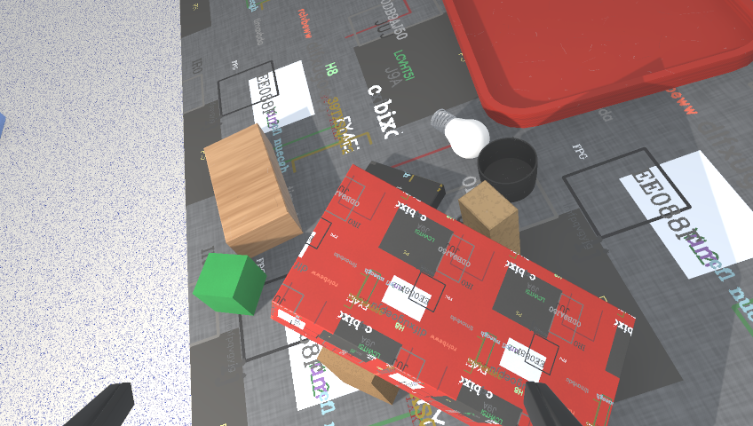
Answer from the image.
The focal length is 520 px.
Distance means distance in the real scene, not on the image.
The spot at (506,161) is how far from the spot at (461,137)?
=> 4.0cm
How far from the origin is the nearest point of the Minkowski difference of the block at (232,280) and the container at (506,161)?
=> 17.5cm
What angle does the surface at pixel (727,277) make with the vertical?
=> 90°
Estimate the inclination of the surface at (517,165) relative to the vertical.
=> 90°
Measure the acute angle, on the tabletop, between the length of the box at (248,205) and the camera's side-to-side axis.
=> 69°
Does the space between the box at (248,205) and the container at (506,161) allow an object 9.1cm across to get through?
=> yes
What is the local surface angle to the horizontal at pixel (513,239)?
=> 90°
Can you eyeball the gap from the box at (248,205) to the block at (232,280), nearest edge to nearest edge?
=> 1.0cm
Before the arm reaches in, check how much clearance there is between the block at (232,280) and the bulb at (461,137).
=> 17.2cm
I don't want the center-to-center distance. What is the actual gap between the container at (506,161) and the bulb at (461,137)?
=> 0.6cm
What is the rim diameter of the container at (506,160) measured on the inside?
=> 3.9cm
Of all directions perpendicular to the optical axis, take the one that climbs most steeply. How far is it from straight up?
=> 54°
